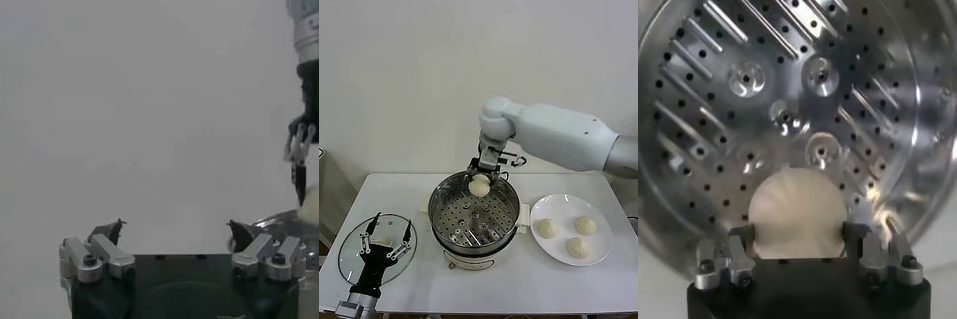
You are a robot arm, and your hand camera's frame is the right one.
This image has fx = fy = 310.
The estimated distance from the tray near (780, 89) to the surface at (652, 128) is 4.7 inches.
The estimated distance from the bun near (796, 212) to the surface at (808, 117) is 4.1 inches.
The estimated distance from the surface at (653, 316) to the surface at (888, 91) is 18.5 inches.
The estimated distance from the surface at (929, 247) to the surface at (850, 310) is 19.0 inches.
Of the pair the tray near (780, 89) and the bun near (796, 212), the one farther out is the tray.
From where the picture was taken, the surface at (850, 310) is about 5.2 inches away.
